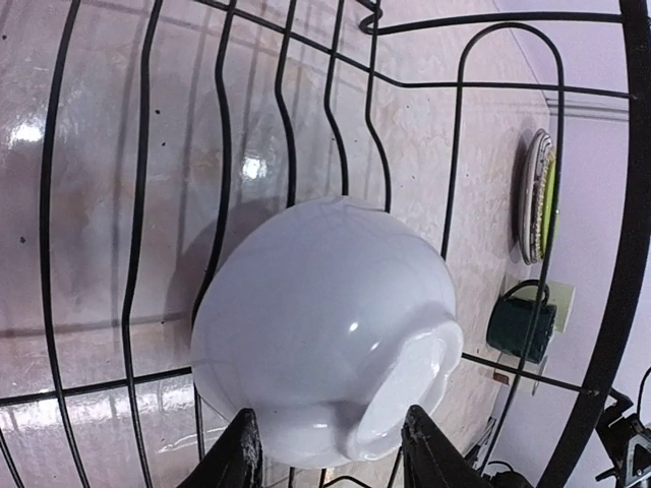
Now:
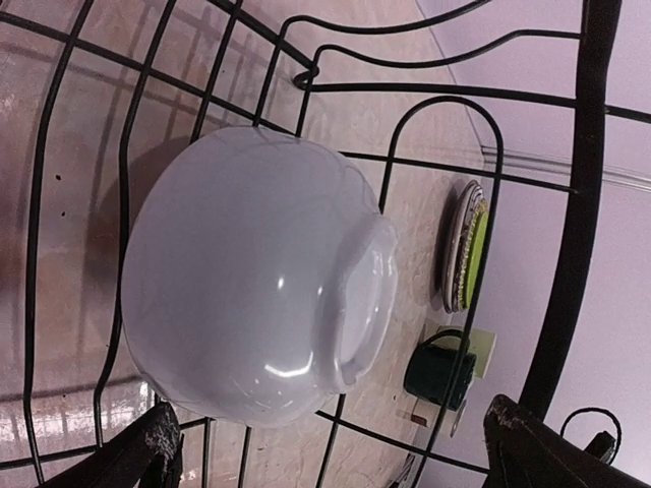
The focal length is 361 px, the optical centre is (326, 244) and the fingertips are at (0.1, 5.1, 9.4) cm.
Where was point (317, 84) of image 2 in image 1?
[382, 28]
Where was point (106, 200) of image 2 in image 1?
[201, 132]
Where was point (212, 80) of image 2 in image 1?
[289, 20]
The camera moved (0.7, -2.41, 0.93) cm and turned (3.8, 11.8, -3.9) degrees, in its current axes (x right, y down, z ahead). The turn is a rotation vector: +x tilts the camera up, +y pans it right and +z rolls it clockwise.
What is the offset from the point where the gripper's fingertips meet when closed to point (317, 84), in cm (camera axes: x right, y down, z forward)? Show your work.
In image 1: (382, 28)
Lens distortion: too large to triangulate
Estimated depth: about 18.2 cm
Right of the camera: about -0.5 cm
Down from the camera: about -8.7 cm
Offset = (right, down, depth) - fingertips = (-0.5, -8.7, 18.2) - (0.1, 5.1, 9.4) = (-0.6, -13.8, 8.8) cm
Would the fingertips close on that exact spot? no
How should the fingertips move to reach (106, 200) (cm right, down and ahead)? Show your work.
In image 1: (201, 132)
Lens distortion: too large to triangulate
Estimated depth: about 11.3 cm
Right of the camera: about -8.0 cm
Down from the camera: about -1.6 cm
Offset = (right, down, depth) - fingertips = (-8.0, -1.6, 11.3) - (0.1, 5.1, 9.4) = (-8.1, -6.7, 1.9) cm
Would the fingertips close on that exact spot? no
